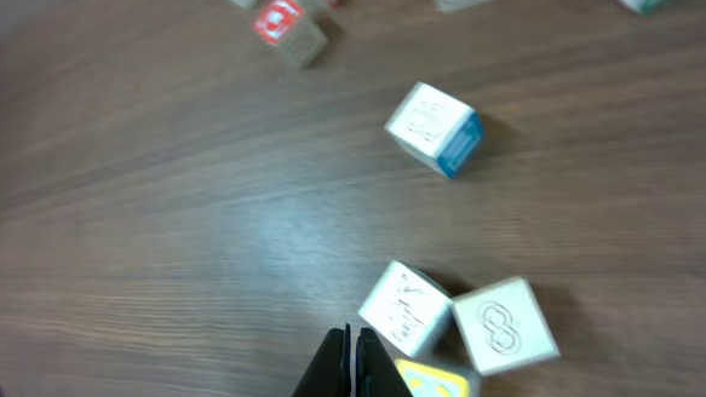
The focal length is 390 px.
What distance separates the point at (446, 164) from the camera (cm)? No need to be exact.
Roughly 19 centimeters from the viewpoint.

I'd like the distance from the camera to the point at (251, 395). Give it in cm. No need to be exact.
Close to 22 centimeters.

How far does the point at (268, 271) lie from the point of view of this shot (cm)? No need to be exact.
The camera is 24 centimeters from the point at (268, 271).

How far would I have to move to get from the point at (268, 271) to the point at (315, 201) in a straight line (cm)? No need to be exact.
My estimate is 5 centimeters.

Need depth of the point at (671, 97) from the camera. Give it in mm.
172 millimeters, roughly.

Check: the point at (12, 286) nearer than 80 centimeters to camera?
yes

